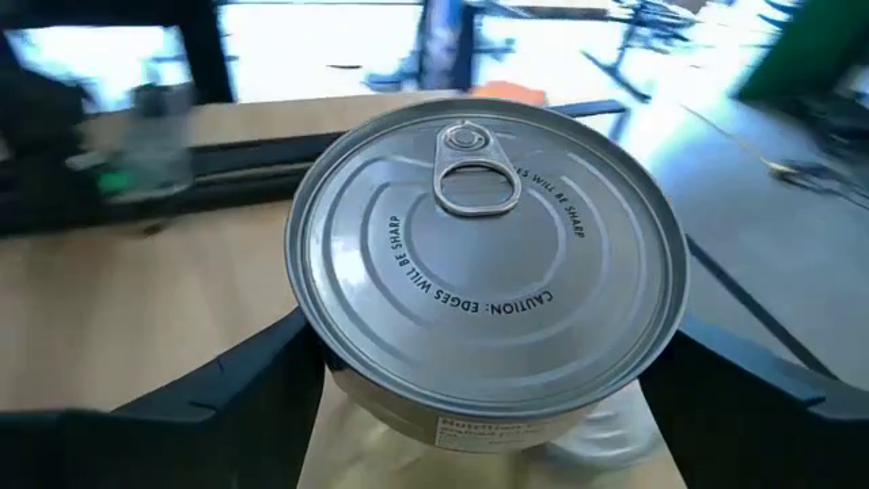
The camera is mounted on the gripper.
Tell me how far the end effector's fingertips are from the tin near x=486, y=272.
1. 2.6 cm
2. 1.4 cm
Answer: 1
